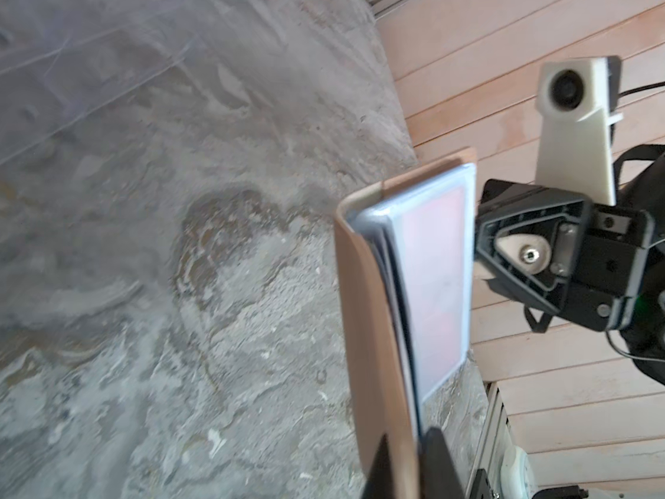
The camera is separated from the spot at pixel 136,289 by 23.8 cm.
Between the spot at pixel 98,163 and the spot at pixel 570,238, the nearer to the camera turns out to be the spot at pixel 570,238.
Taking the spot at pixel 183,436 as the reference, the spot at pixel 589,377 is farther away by 42.0 cm.
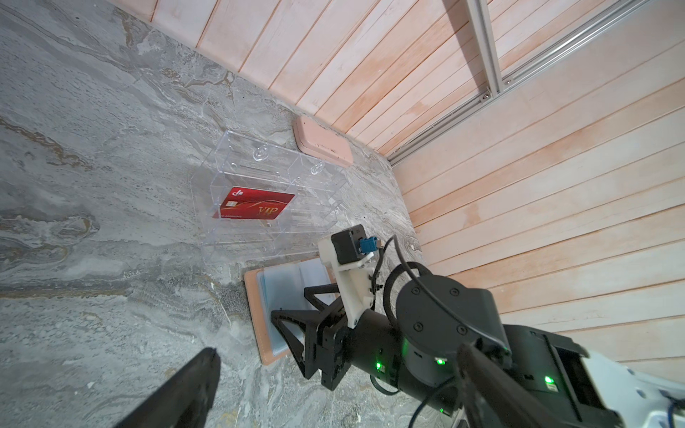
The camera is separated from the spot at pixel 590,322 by 59.7 cm.
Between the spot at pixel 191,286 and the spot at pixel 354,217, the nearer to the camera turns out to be the spot at pixel 191,286.
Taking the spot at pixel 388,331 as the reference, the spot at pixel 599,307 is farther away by 36.6 cm.
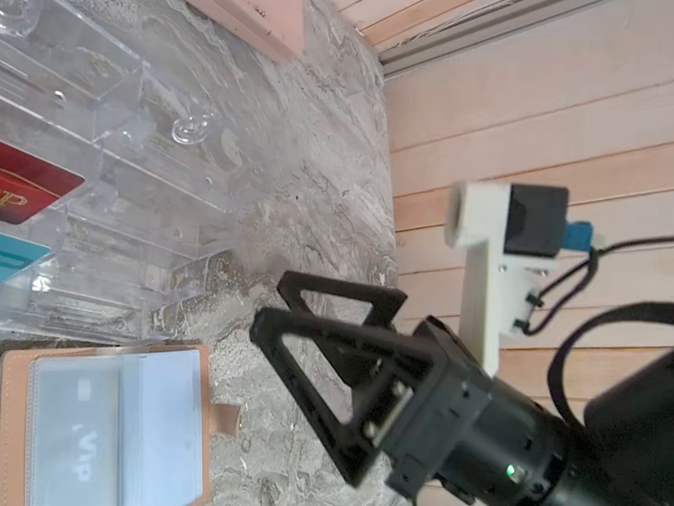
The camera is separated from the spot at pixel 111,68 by 29.5 cm.
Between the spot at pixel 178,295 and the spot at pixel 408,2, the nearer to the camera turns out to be the spot at pixel 178,295.
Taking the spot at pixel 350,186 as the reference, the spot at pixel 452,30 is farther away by 16.6 cm.
